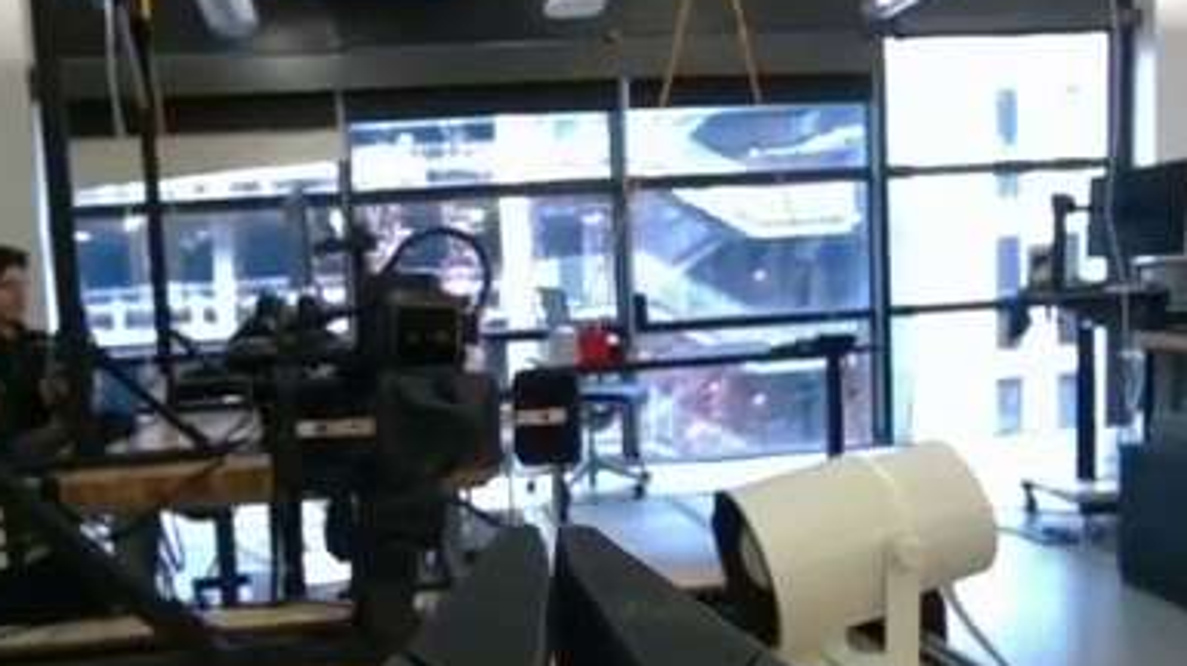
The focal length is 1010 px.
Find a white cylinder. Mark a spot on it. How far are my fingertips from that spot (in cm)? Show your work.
Where the fingertips would meet: at (567, 579), depth ~ 10.9 cm
White cylinder: at (861, 504), depth ~ 61.0 cm
Forward = object depth - fingertip depth = 61.0 - 10.9 = 50.1 cm
Right of the fingertips ~ 22.8 cm
Down from the fingertips ~ 4.0 cm
Distance = sqrt(forward**2 + right**2 + down**2) = sqrt(50.1**2 + 22.8**2 + 4.0**2) = 55.2 cm
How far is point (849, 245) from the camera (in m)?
4.543
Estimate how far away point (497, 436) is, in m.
0.616
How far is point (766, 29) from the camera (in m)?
4.465
